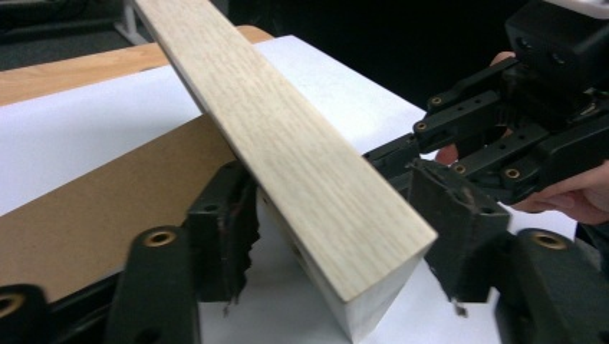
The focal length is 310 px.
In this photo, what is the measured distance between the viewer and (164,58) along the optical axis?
0.453 metres

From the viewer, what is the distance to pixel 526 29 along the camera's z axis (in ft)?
0.469

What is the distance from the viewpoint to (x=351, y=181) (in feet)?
0.232

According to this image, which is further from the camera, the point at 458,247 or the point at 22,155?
the point at 22,155

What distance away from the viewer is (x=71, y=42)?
1467mm

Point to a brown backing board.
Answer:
(108, 199)

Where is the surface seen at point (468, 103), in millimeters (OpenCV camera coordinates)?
(92, -38, 174)

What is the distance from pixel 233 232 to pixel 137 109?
1.047ft

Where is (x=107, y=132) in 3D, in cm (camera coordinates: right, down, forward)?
(-19.4, -3.9, 30.4)

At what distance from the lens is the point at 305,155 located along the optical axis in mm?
76

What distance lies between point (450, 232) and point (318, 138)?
0.041m

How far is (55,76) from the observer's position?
0.372 meters

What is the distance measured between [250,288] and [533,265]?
0.657 ft

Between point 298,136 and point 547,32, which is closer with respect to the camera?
point 298,136

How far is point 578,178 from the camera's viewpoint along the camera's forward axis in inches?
6.32

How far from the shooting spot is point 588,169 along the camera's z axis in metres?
0.155

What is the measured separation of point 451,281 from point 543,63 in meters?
0.132
